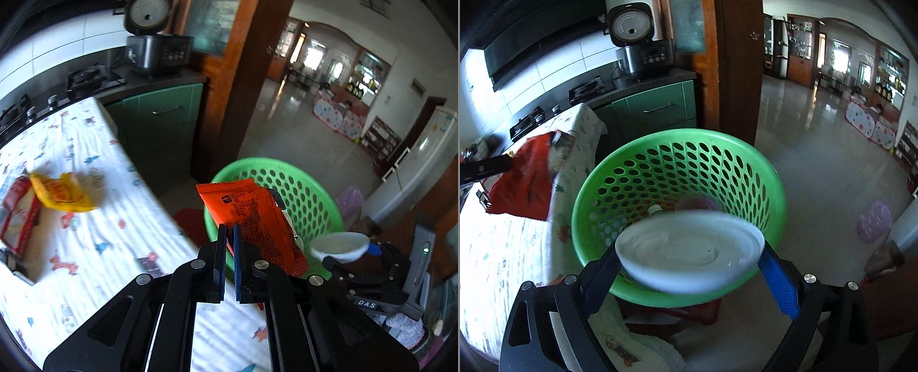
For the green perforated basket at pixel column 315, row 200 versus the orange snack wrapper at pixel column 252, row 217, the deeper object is the green perforated basket.
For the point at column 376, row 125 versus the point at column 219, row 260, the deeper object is the point at column 376, row 125.
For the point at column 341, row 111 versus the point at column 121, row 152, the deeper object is the point at column 341, row 111.
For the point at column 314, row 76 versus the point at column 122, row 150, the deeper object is the point at column 314, row 76.
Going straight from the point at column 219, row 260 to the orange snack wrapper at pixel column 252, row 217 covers 5 cm.
